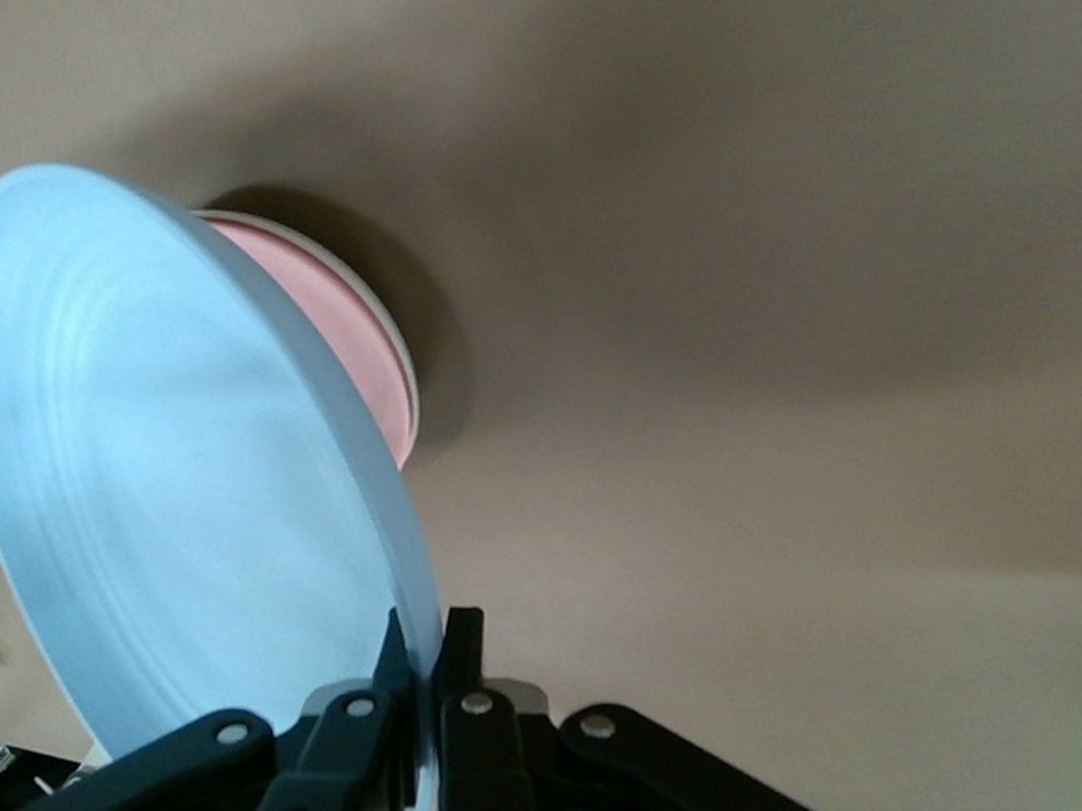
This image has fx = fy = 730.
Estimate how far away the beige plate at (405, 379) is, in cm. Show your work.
Real size ~ 13.7 cm
Opposite edges: (257, 217), (418, 422)
Size in pixels = sqrt((418 - 257)**2 + (422 - 217)**2) = 261 px
Depth = focal length * real size / size in pixels = 730 * 13.7 / 261 = 38.3 cm
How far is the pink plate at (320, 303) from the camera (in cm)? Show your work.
Real size ~ 13.7 cm
Opposite edges: (257, 217), (419, 422)
Size in pixels = sqrt((419 - 257)**2 + (422 - 217)**2) = 261 px
Depth = focal length * real size / size in pixels = 730 * 13.7 / 261 = 38.3 cm
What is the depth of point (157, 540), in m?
0.234
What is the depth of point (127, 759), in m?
0.104
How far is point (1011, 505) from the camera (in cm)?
34.5
